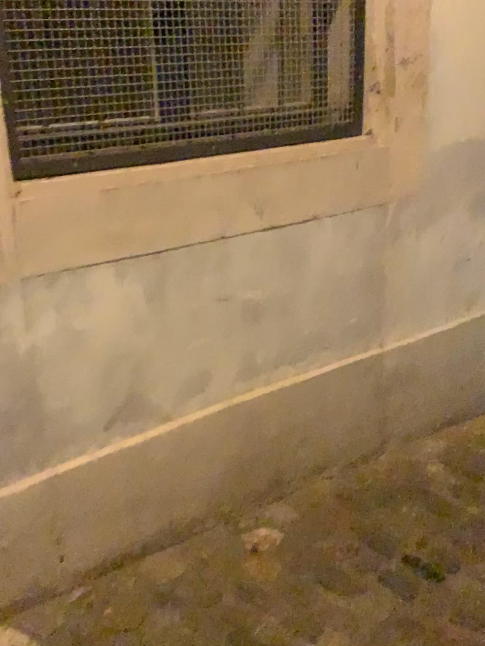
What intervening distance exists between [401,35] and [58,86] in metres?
1.00

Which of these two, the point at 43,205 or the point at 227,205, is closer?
the point at 43,205

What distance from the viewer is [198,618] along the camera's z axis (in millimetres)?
1757

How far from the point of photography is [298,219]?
2.02 metres

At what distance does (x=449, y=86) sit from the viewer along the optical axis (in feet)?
7.54

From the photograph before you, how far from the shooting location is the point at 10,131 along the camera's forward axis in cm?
157

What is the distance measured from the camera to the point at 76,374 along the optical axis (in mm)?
1705

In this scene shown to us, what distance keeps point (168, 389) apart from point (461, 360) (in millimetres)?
1192

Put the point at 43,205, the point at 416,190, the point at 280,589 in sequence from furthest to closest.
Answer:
the point at 416,190, the point at 280,589, the point at 43,205

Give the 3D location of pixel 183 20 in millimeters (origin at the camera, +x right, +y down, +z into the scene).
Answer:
(-133, -684, 1786)

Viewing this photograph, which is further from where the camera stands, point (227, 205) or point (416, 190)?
point (416, 190)

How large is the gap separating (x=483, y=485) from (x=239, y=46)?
142cm

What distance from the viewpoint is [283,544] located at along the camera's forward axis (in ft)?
6.61

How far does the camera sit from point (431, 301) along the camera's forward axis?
2.48 metres

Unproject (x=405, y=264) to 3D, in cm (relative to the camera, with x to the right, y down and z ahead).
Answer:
(48, -17, 235)

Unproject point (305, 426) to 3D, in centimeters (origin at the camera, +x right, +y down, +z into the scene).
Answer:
(18, 29, 221)

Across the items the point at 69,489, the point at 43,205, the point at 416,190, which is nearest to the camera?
the point at 43,205

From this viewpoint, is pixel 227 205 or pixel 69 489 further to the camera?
pixel 227 205

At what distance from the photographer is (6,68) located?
1.54 meters

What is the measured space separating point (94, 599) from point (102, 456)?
33cm

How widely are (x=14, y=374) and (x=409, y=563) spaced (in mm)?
1074

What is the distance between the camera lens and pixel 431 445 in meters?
2.58

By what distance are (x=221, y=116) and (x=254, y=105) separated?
11 centimetres
